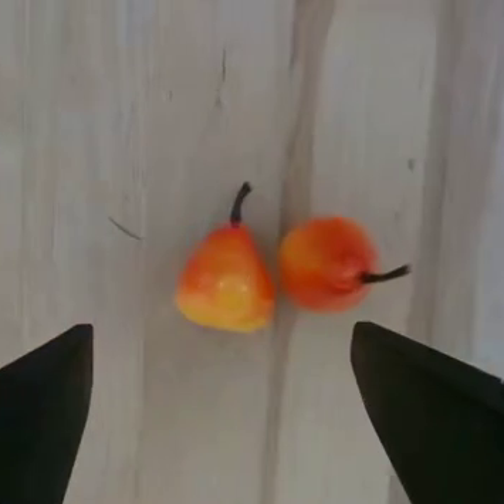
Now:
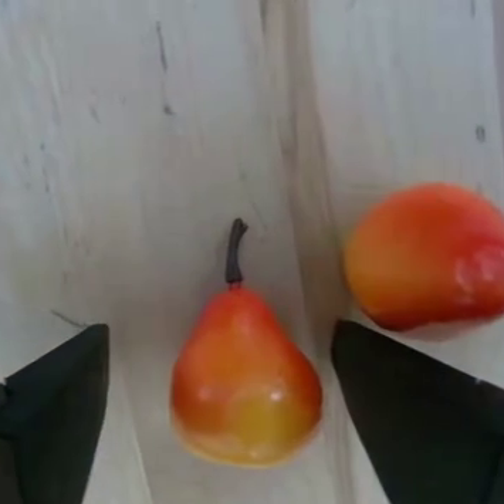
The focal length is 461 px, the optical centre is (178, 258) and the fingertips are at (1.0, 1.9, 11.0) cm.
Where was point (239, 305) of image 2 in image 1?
[234, 235]
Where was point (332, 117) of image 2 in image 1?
[321, 136]
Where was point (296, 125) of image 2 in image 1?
[296, 137]
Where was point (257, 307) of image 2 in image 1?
[245, 239]
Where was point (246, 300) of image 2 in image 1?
[239, 233]
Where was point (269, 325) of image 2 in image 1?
[249, 251]
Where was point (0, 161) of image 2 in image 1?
[101, 112]
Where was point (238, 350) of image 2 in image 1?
[228, 259]
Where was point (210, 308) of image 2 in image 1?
[215, 235]
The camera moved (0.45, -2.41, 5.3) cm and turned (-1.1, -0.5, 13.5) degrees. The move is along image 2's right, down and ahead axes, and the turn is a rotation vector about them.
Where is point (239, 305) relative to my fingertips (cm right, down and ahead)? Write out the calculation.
In image 1: (234, 235)
Lens distortion: small
Corrected for the turn = (234, 235) rotated by (1.1, 0.5, -13.5) degrees = (230, 213)
Parallax in y = 213 - 305 = -92 px
Pixels from centre = 213 - 258 = -45 px
Depth = (focal length × move down - pixels from centre × move ahead) / parallax = (461 × (-2.41) - (-45) × 5.3) / (-92) = (-1111.01 - (-238.5)) / (-92) = -872.51 / (-92) = 9.5 cm
Right of the camera = (x - centre x) × depth / focal length = (239 - 178) × 9.5 / 461 = 1.3 cm
Down from the camera = (y - centre y) × depth / focal length = (305 - 258) × 9.5 / 461 = 1.0 cm
Offset = (right, down, depth) - fingertips = (1.3, 1.0, 9.5) - (1.0, 1.9, 11.0) = (0.3, -0.9, -1.5) cm
Between the fingers? maybe
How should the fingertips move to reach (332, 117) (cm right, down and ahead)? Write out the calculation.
In image 1: (321, 136)
Lens distortion: small
Corrected for the turn = (321, 136) rotated by (1.1, 0.5, -13.5) degrees = (292, 95)
Parallax in x = 292 - 332 = -40 px
Pixels from centre = 292 - 178 = 114 px
Depth = (focal length × move right - pixels from centre × move ahead) / parallax = (461 × 0.45 - 114 × 5.3) / (-40) = (207.45 - 604.2) / (-40) = -396.75 / (-40) = 9.9 cm
Right of the camera = (x - centre x) × depth / focal length = (332 - 178) × 9.9 / 461 = 3.3 cm
Down from the camera = (y - centre y) × depth / focal length = (117 - 258) × 9.9 / 461 = -3.0 cm
Offset = (right, down, depth) - fingertips = (3.3, -3.0, 9.9) - (1.0, 1.9, 11.0) = (2.3, -4.9, -1.1) cm
Between the fingers? no
